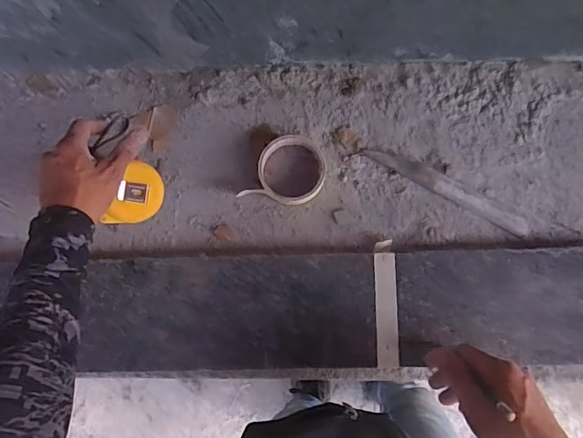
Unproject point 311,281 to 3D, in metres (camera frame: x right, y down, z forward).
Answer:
(0.024, 0.075, 0.568)

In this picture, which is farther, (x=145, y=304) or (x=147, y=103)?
(x=147, y=103)

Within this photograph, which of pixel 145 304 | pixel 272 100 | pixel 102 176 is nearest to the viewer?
pixel 102 176

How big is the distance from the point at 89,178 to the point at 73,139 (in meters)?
0.056

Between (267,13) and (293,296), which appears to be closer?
(267,13)

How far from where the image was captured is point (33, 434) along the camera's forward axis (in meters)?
0.338

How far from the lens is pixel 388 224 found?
0.599m

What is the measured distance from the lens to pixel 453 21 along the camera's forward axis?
0.538m

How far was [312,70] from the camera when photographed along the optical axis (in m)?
0.626

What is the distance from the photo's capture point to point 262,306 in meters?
0.562

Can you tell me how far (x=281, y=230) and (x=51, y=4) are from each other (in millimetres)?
354

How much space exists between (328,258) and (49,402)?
327mm

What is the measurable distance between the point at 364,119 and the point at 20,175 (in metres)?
0.464

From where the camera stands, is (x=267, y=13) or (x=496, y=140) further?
(x=496, y=140)

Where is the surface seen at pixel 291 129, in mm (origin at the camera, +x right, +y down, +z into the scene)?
(0, -118, 619)

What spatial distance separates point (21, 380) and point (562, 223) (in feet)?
1.989

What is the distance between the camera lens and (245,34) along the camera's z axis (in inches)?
21.59

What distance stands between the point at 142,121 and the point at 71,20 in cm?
14.8

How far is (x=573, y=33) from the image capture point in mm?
560

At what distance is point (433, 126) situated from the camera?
61.5 centimetres

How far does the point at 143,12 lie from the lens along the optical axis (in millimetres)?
497

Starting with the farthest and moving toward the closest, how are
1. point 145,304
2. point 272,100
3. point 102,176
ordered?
point 272,100, point 145,304, point 102,176

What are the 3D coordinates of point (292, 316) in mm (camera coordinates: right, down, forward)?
(1, 117, 562)
